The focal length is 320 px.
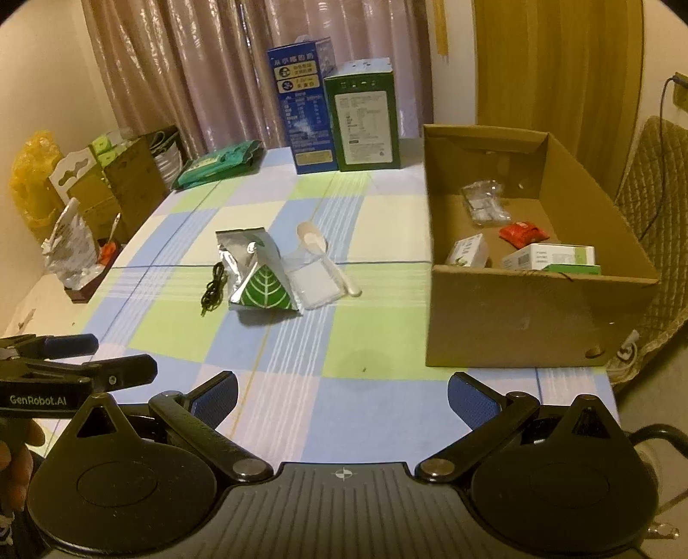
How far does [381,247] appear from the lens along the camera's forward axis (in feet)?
1.465

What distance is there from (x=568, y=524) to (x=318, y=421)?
0.891ft

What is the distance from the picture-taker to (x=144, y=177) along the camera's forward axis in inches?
47.68

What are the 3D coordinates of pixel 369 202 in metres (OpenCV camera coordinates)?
(0.046, -0.161, 0.532)

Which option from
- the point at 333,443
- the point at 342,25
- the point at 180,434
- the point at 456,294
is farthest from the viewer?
the point at 342,25

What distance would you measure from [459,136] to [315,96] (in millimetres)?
274

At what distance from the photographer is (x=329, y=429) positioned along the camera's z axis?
0.918 ft

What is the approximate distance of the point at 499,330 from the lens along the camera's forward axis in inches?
9.77

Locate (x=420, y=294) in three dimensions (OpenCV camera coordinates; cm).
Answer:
(9.3, -0.4, 37.8)

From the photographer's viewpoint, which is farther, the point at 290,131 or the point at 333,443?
the point at 290,131

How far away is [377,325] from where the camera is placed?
0.356 metres

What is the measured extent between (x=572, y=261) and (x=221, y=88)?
172.3cm

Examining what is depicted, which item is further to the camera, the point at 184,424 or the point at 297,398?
the point at 297,398

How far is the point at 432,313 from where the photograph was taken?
0.251m

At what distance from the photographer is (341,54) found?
1.174 meters

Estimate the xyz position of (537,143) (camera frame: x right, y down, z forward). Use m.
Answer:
(0.305, -0.241, 0.395)

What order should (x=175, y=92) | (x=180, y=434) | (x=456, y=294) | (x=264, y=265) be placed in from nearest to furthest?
(x=180, y=434), (x=456, y=294), (x=264, y=265), (x=175, y=92)

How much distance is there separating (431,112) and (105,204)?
151.0 centimetres

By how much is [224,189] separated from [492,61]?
2.243 feet

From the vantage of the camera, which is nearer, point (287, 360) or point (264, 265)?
point (287, 360)

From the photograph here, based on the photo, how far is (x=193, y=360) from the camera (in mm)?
356

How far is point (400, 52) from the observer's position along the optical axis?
110.8 cm

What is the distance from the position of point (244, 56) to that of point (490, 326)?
5.232 ft
